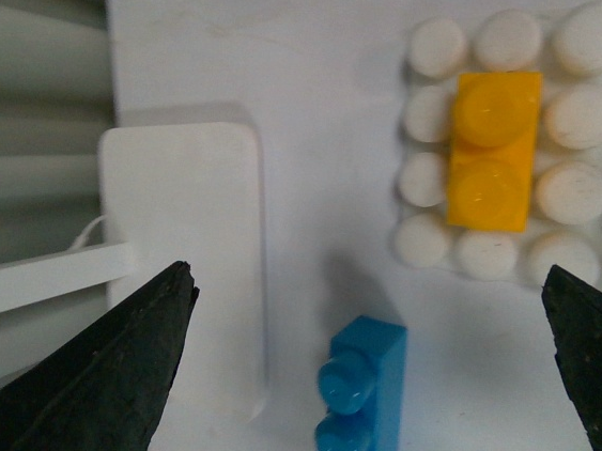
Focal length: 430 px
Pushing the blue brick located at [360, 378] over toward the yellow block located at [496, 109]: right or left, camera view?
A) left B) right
B
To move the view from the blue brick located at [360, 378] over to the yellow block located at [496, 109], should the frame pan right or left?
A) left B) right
B
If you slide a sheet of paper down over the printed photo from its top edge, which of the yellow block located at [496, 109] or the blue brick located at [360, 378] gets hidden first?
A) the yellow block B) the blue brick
A
